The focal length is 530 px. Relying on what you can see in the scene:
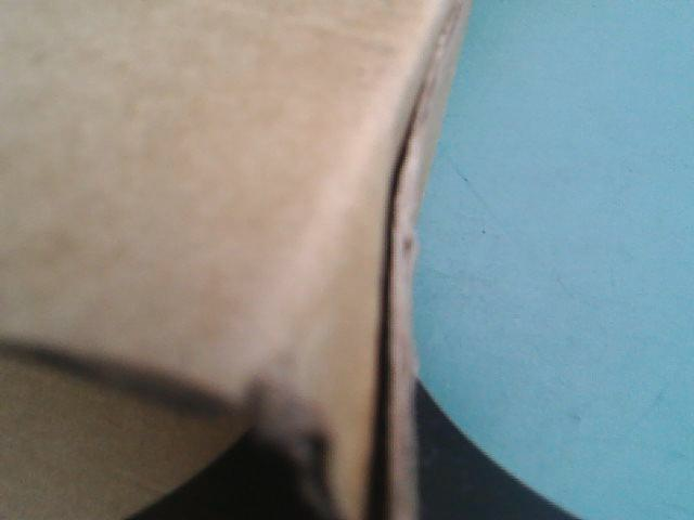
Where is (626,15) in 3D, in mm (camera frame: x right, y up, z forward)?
(137, 108, 265)

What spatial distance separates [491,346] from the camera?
0.784ft

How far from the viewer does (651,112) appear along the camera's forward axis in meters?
0.25

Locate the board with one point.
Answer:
[196, 196]

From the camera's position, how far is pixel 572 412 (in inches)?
9.11

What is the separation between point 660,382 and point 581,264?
0.192 ft

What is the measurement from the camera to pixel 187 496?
6.4 centimetres

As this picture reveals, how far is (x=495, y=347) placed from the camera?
0.784ft

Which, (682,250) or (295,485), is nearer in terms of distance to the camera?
(295,485)

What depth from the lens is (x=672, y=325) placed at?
235mm

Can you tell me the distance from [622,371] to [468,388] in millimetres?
66

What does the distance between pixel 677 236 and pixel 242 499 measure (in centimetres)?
24.3

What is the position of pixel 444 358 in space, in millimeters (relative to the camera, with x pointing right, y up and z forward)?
(44, -55, 239)

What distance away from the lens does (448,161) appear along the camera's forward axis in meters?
0.26

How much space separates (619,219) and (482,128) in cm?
7.5

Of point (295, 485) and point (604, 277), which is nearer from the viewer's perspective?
point (295, 485)

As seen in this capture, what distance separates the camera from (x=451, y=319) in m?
0.24
